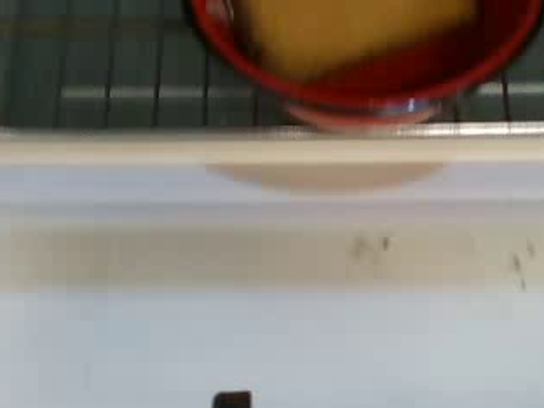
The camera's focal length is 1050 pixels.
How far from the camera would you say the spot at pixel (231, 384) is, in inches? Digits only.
18.7
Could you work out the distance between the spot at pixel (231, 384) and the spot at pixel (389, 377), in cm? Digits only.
7.2
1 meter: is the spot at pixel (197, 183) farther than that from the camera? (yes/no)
no
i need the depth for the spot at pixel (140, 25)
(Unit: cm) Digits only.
58.0
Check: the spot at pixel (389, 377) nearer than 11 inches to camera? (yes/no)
no
